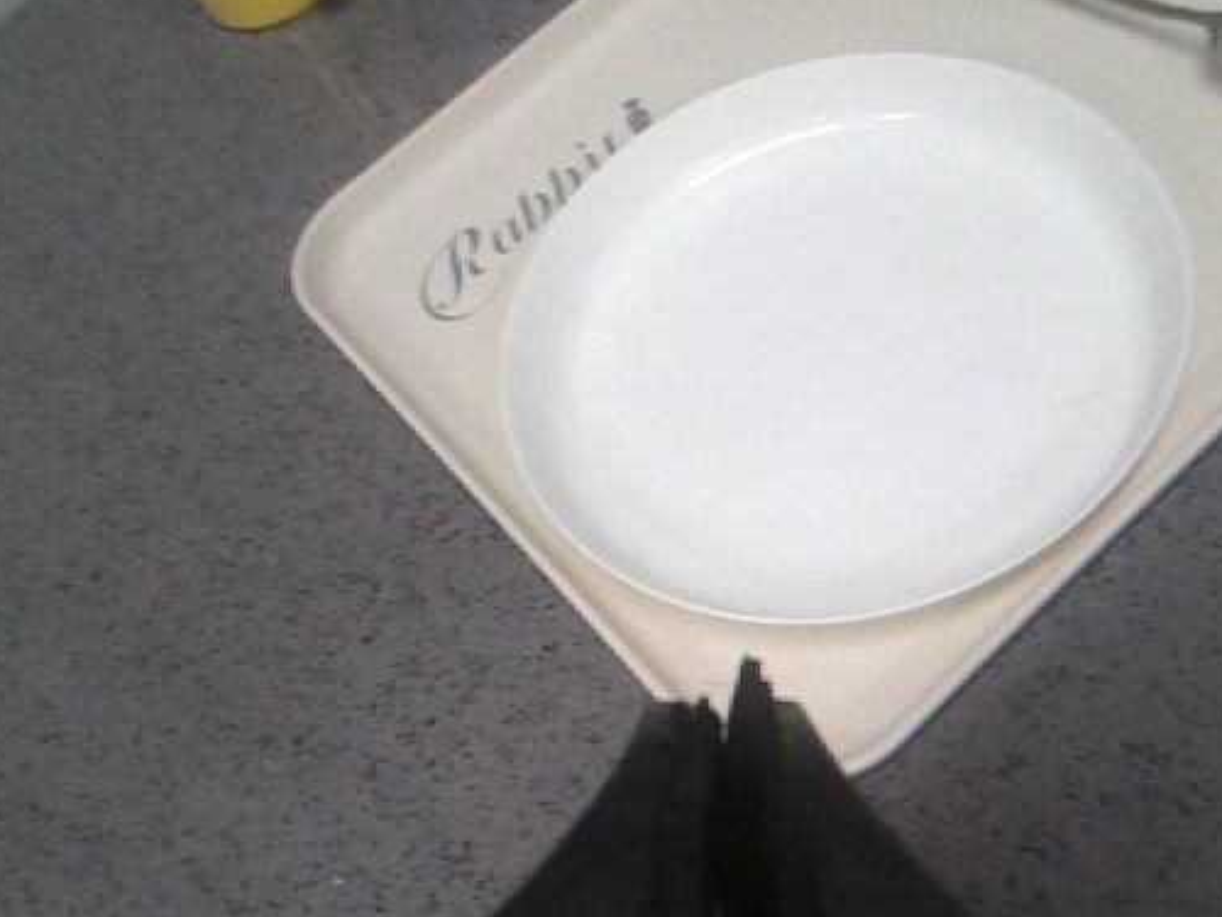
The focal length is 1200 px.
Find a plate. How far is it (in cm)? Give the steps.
Location: (851, 336)
Opposite edges: (506, 423), (1189, 252)
Size in the image = √((1189 - 506)² + (423 - 252)²) = 704 px
True size ≈ 18.3 cm
Depth = focal length × true size / size in the image = 1200 × 18.3 / 704 = 31.2 cm
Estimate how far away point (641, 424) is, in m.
0.34
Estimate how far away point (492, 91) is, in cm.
42.0
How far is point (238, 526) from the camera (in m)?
0.36
